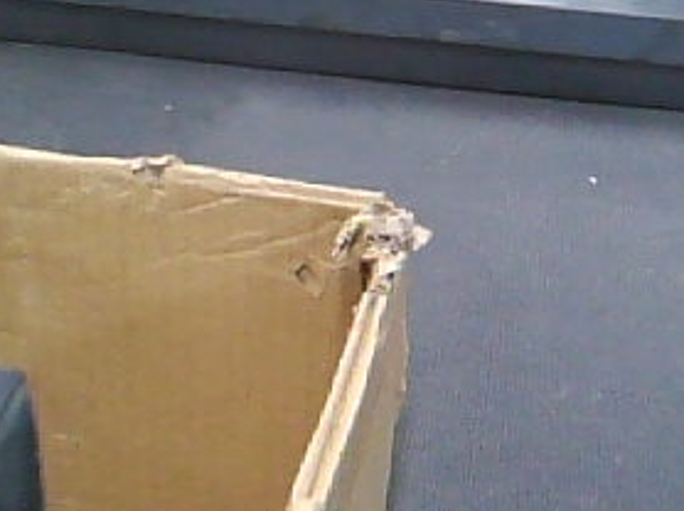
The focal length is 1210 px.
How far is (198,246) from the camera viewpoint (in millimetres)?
459

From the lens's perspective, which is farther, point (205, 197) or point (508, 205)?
point (508, 205)

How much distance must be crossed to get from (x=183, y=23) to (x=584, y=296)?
404 mm

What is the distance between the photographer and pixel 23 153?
45.2cm

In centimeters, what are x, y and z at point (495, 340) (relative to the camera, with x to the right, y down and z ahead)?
(8.5, 4.7, 67.4)

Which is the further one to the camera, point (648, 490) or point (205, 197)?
point (648, 490)

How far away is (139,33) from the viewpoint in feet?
3.11

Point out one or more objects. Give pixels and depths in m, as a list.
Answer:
- open carton (23, 278): 0.480 m

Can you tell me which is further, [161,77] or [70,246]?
[161,77]

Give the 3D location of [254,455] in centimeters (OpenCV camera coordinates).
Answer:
(-3.4, 7.9, 50.1)

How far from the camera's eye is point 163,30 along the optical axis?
943 mm

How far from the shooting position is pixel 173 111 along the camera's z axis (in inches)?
34.68

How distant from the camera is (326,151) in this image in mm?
838

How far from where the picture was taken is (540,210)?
0.78 meters

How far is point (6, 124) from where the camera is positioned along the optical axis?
2.823 feet

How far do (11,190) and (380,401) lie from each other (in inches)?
6.30

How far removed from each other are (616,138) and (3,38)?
486 millimetres

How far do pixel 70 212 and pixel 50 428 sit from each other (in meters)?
0.10
